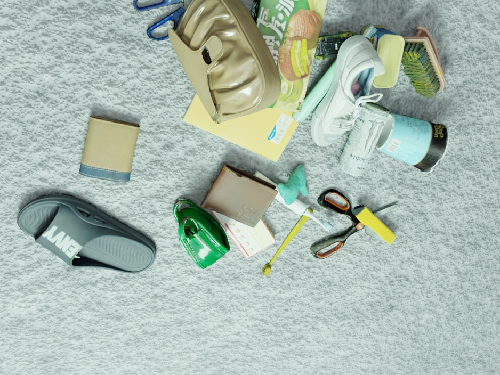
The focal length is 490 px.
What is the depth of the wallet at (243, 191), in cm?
97.0
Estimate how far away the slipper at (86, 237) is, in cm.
93.9
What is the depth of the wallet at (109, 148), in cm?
89.2
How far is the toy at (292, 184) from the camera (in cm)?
100.1
